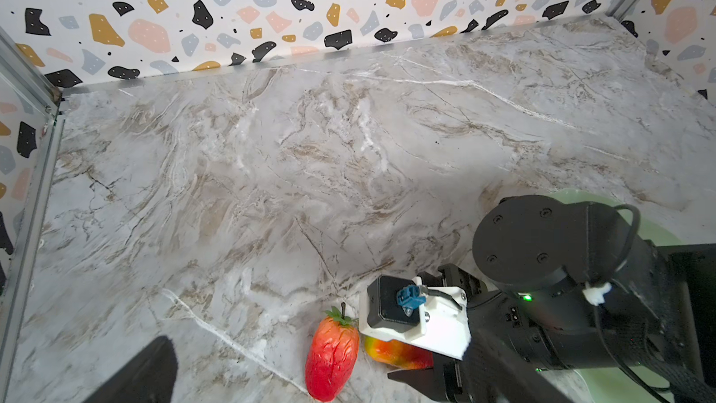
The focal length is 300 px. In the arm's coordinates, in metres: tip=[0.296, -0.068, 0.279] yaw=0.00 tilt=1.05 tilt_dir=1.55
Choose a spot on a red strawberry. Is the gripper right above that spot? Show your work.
Red strawberry: at (333, 352)
Going straight down, the gripper lands at: (310, 380)
Error right in the image ≈ 0.022 m
Error up in the image ≈ 0.021 m
Image right, in the arm's axes = (cos(yaw), sin(yaw)) = (cos(0.00), sin(0.00)) = (1.000, 0.000)
Image up, in the arm's axes = (-sin(yaw), cos(yaw)) = (0.000, 1.000)
Move = error right × image right + error up × image up = 0.022 × (1.000, 0.000) + 0.021 × (0.000, 1.000) = (0.022, 0.021) m
New position = tip + move = (0.296, -0.068) + (0.022, 0.021) = (0.318, -0.047) m
Distance to move = √(0.022² + 0.021²) = 0.030 m
Lined up (within 0.02 m)? 0.030 ≥ 0.02, so no
